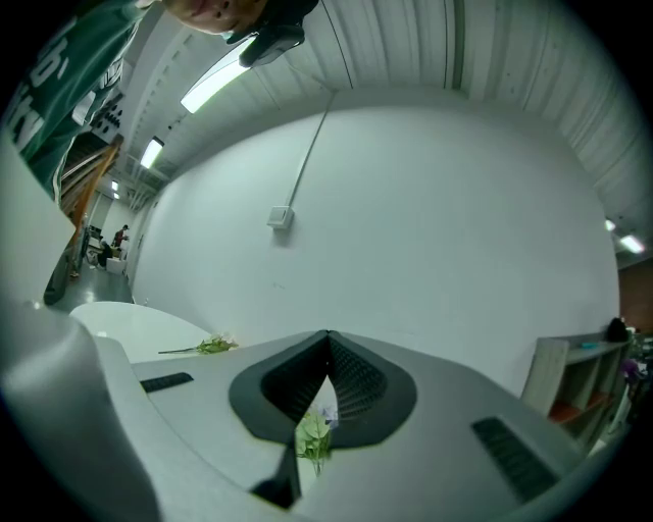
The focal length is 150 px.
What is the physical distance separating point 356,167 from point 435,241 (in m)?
0.41

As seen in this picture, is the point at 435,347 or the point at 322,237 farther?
the point at 322,237

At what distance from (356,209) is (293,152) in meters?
0.55

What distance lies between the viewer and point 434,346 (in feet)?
1.12

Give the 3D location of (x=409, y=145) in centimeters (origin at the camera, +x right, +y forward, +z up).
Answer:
(34.9, 52.0, 48.4)

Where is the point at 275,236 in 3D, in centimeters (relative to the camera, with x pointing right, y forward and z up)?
(-21.3, 60.7, 9.2)

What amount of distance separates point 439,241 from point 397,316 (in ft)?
0.86

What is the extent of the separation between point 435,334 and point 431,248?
252 millimetres

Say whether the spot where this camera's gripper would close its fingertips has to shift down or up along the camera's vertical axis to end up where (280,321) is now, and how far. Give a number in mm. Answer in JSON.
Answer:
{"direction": "down", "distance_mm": 171}

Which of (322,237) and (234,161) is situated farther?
(234,161)

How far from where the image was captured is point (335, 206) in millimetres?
552

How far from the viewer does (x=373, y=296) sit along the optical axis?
1.418ft

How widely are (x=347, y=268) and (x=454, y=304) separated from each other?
0.34m

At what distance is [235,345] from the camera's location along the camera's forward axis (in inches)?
18.81

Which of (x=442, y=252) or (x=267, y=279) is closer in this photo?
(x=442, y=252)

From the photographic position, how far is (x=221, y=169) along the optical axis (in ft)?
3.29

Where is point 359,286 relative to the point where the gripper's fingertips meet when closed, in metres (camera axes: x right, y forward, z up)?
(0.103, 0.346, -0.034)

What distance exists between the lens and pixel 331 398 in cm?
37.5

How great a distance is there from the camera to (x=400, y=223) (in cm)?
45.9

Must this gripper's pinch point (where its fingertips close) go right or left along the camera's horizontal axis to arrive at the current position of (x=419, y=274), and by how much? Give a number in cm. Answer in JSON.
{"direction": "right", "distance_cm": 27.4}

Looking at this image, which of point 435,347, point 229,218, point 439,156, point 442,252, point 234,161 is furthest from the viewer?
point 234,161

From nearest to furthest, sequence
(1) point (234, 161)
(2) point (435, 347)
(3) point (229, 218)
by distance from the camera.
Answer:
(2) point (435, 347) < (3) point (229, 218) < (1) point (234, 161)

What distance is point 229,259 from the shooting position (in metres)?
0.67

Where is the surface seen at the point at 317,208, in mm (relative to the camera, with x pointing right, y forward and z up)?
(-39, 575, 194)

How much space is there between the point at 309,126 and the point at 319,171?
45.4cm

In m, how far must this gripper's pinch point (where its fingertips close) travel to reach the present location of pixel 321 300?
0.38

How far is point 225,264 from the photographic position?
0.67 m
